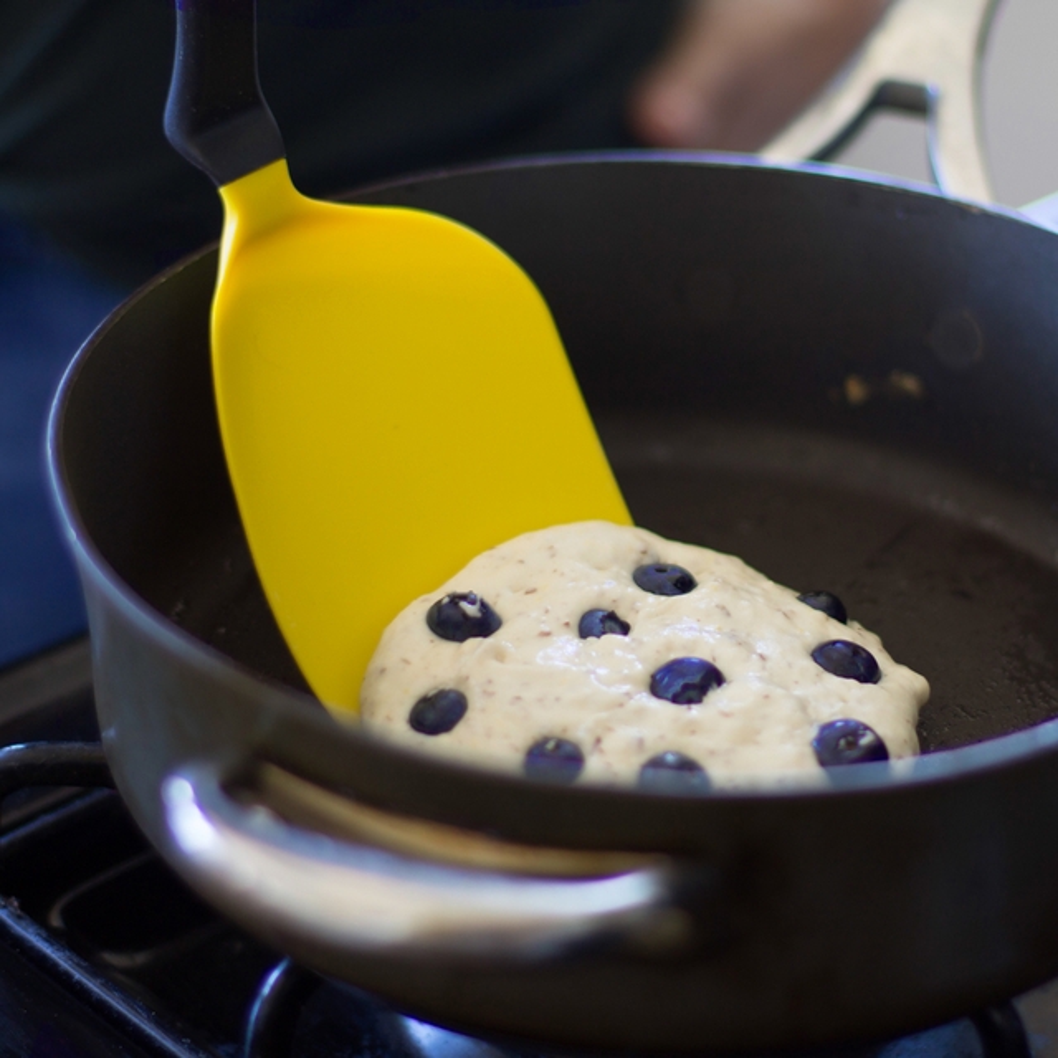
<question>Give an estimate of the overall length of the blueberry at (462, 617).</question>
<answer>0.015 m</answer>
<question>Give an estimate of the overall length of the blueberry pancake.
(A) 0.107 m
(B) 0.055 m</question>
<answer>A</answer>
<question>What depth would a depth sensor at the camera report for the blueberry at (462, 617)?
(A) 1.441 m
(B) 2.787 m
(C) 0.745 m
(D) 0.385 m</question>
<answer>D</answer>
